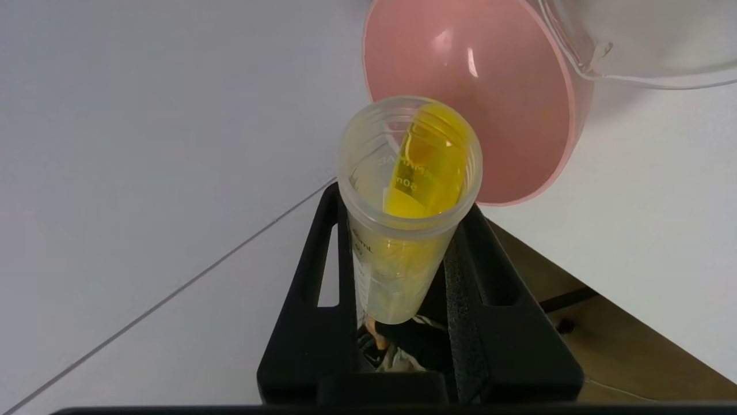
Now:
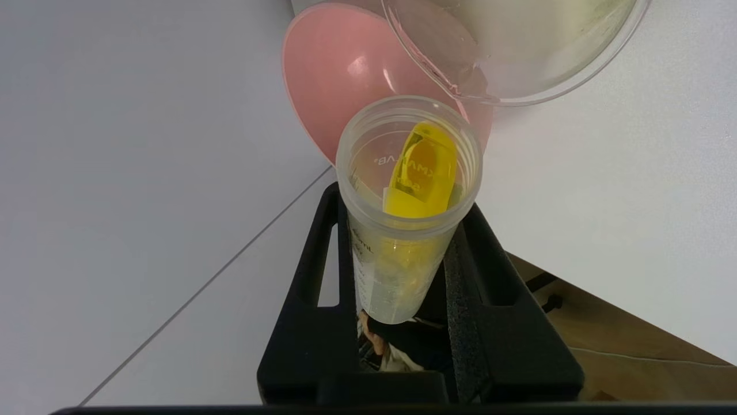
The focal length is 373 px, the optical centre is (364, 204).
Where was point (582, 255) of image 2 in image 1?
[643, 279]
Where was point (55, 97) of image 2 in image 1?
[135, 24]
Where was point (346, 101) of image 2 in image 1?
[420, 78]
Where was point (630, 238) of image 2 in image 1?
[708, 269]
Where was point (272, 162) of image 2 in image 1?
[324, 132]
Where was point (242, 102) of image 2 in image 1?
[309, 65]
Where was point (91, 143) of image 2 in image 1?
[160, 80]
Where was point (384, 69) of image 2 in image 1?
[469, 48]
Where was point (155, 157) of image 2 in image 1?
[217, 106]
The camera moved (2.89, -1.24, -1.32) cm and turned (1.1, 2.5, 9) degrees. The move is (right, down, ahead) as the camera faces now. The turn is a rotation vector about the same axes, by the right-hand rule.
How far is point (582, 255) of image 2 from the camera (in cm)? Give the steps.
Same point in image 1: (643, 279)
Lens distortion: small
Without the rotation = (643, 279) rotated by (-1.1, -2.5, -9) degrees = (628, 242)
Disparity in x = 628 − 582 = 46 px
Pixels from centre = 628 − 364 = 264 px
Depth = (focal length × move right − pixels from centre × move ahead) ÷ disparity = (373 × 2.89 − 264 × (-1.32)) ÷ 46 = (1077.97 − (-348.48)) ÷ 46 = 1426.45 ÷ 46 = 31.0 cm
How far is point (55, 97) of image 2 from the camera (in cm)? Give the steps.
Same point in image 1: (135, 24)
Lens distortion: small
Without the rotation = (135, 24) rotated by (-1.1, -2.5, -9) degrees = (88, 67)
Disparity in x = 88 − 55 = 33 px
Pixels from centre = 88 − 364 = -276 px
Depth = (focal length × move right − pixels from centre × move ahead) ÷ disparity = (373 × 2.89 − (-276) × (-1.32)) ÷ 33 = (1077.97 − 364.32) ÷ 33 = 713.65 ÷ 33 = 21.6 cm
